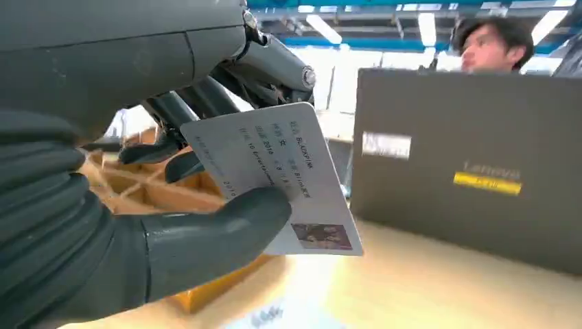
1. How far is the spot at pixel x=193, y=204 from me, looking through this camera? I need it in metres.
Approximately 0.267 m.
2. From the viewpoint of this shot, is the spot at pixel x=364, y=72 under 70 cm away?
Yes
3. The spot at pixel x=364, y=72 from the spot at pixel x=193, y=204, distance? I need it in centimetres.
The distance is about 32.6 cm.
